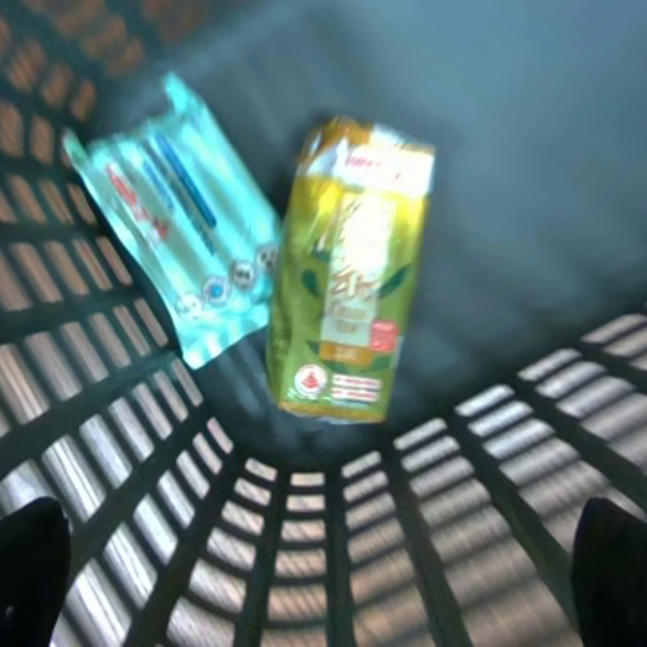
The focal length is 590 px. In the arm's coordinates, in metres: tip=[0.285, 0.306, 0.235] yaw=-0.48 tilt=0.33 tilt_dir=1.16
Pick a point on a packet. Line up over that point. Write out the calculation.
Packet: at (354, 218)
Spot straight below the gripper: (318, 351)
Error right in the image ~ 0.016 m
Error up in the image ~ 0.061 m
Image right, in the arm's axes = (cos(yaw), sin(yaw)) = (cos(-0.48), sin(-0.48)) = (0.887, -0.462)
Image up, in the arm's axes = (-sin(yaw), cos(yaw)) = (0.462, 0.887)
Move = error right * image right + error up * image up = 0.016 * (0.887, -0.462) + 0.061 * (0.462, 0.887) = (0.042, 0.047) m
Target = tip + move = (0.285, 0.306) + (0.042, 0.047) = (0.327, 0.353) m
Length of the move = sqrt(0.042**2 + 0.047**2) = 0.063 m
Lined up to begin with (within 0.02 m)? 0.063 >= 0.02, so no
